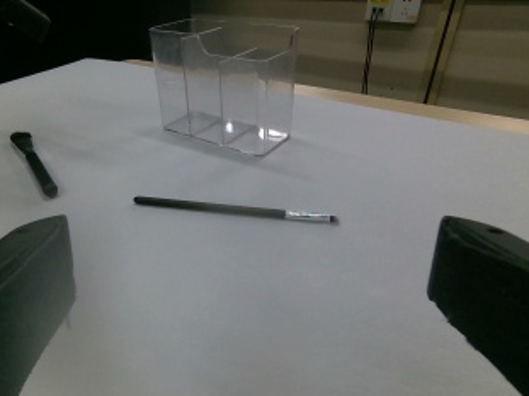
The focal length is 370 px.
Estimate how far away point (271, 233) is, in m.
0.247
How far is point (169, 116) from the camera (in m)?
0.382
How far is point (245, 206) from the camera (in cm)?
27.4
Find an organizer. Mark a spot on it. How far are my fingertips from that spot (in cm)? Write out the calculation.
Where the fingertips would meet: pixel (246, 224), depth ≈ 11.2 cm
Organizer: pixel (223, 62), depth ≈ 30.3 cm
Ahead = object depth - fingertip depth = 30.3 - 11.2 = 19.1 cm
Right of the fingertips ≈ -0.3 cm
Down from the fingertips ≈ -12.3 cm
Distance = √(ahead² + right² + down²) = √(19.1² + (-0.3)² + (-12.3)²) = 22.7 cm
